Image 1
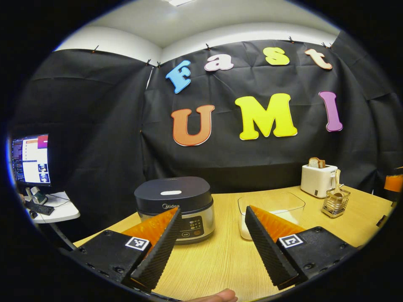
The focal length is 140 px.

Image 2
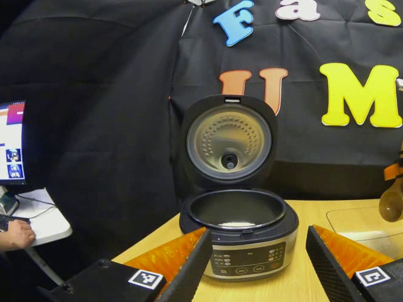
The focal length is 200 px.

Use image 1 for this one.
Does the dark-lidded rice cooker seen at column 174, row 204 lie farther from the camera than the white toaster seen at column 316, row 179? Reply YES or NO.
NO
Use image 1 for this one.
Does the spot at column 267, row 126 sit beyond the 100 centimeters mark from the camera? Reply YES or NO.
NO
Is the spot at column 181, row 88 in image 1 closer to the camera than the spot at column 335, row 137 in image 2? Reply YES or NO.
NO
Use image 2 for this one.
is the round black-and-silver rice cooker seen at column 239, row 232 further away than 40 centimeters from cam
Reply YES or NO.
NO
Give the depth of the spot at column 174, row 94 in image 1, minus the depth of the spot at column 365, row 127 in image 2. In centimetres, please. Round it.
45
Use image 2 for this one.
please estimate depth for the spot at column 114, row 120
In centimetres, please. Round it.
84
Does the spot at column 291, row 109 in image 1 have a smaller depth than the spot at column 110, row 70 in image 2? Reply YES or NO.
YES
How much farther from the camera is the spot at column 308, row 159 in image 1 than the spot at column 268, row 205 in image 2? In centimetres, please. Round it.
18
